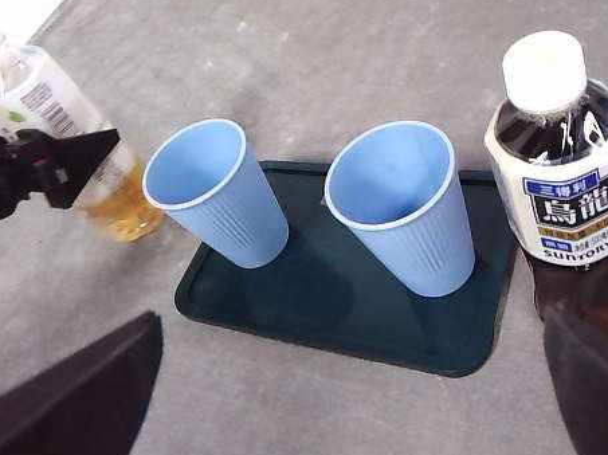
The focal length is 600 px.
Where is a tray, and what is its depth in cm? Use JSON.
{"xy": [325, 295], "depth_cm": 45.1}
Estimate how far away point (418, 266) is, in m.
0.378
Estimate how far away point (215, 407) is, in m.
0.431
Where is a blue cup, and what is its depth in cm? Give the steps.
Pixel: (203, 177)
Endpoints: (164, 142), (288, 232)
Apparent span = sqrt((288 - 164)^2 + (232 - 142)^2) = 153 px
Actual span ≈ 11.9 cm
Depth = focal length * actual span / apparent span = 600 * 11.9 / 153 = 46.7 cm
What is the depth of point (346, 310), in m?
0.437
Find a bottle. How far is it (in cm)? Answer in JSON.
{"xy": [561, 144], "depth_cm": 24.5}
